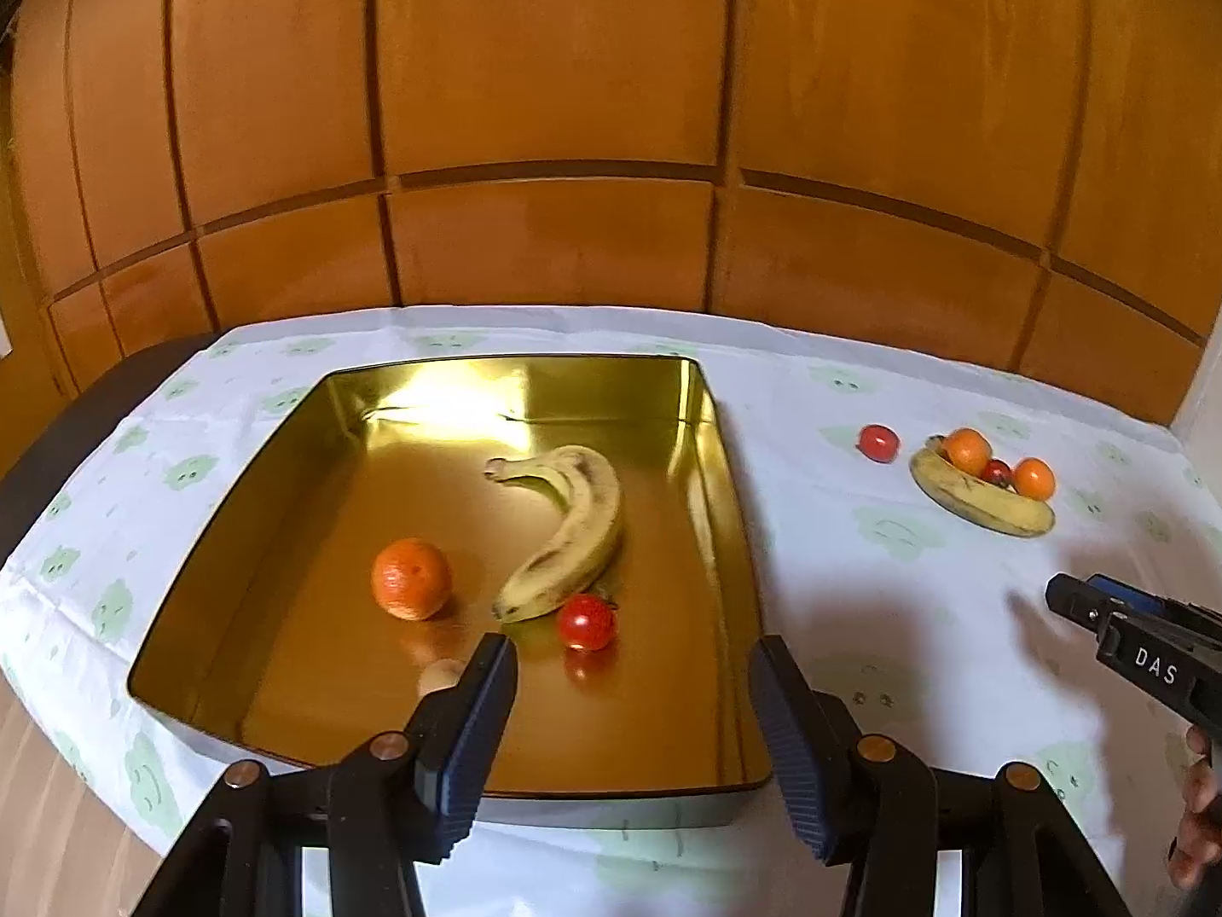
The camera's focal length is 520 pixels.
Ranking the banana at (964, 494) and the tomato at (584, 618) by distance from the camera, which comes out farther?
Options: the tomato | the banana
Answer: the banana
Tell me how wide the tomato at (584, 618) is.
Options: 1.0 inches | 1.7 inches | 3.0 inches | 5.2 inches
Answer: 1.0 inches
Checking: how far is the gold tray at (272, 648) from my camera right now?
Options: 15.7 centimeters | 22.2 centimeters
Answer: 22.2 centimeters
